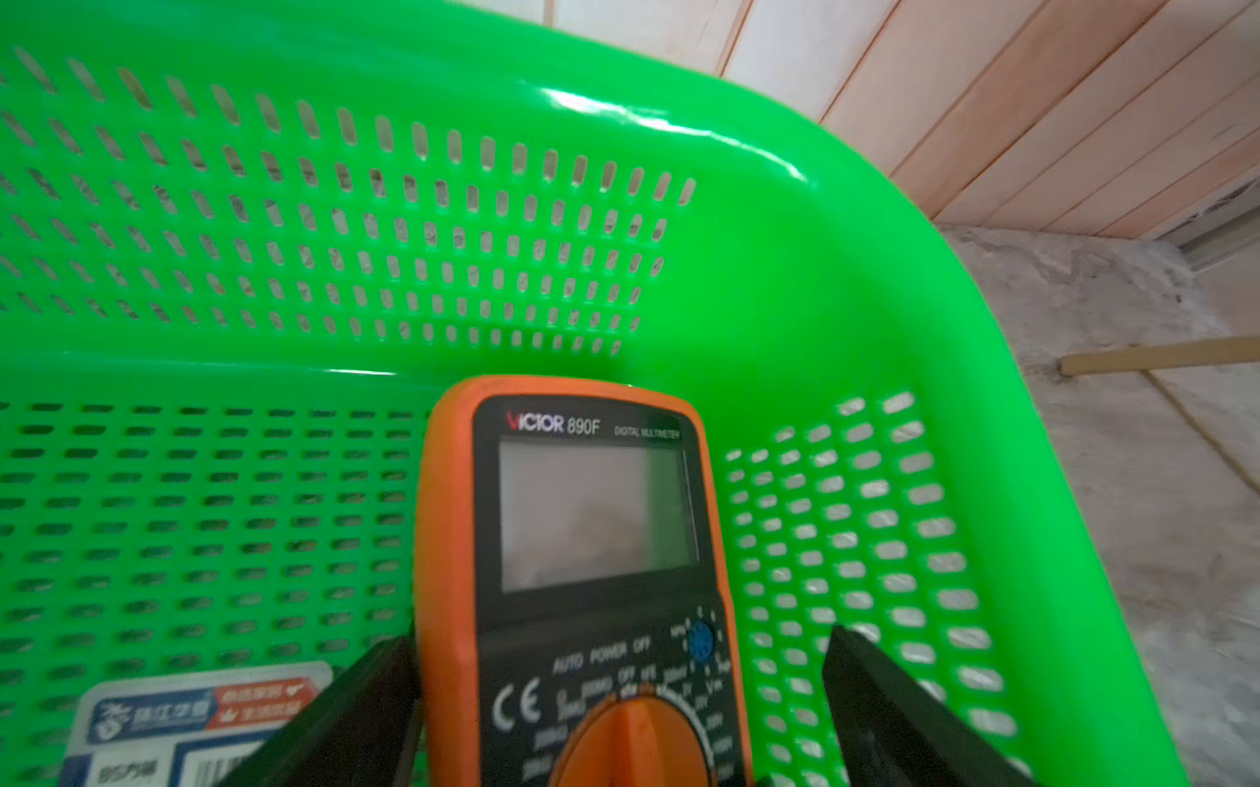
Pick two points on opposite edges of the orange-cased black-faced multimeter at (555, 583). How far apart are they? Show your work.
True size ~ 7.7 cm
Opposite edges: (415, 590), (726, 576)
Apparent size = sqrt((726 - 415)**2 + (590 - 576)**2) = 311 px
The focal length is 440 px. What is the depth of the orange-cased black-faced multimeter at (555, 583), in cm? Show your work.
Distance = focal length * true size / apparent size = 440 * 7.7 / 311 = 10.9 cm
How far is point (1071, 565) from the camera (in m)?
0.087
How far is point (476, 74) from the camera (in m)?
0.091
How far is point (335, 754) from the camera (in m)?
0.065
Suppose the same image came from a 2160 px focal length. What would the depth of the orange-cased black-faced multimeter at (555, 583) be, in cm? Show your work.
Distance = focal length * true size / apparent size = 2160 * 7.7 / 311 = 53.5 cm
